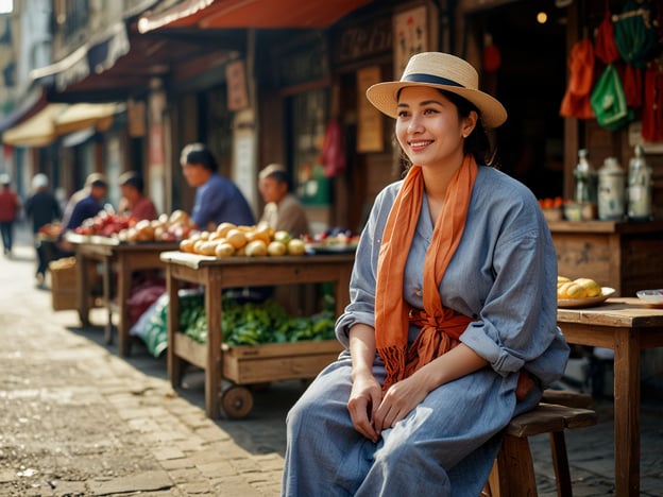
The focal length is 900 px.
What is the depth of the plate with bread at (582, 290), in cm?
366.6
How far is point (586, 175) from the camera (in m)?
6.273
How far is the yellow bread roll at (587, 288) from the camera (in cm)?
368.4
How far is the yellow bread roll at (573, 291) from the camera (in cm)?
367.6
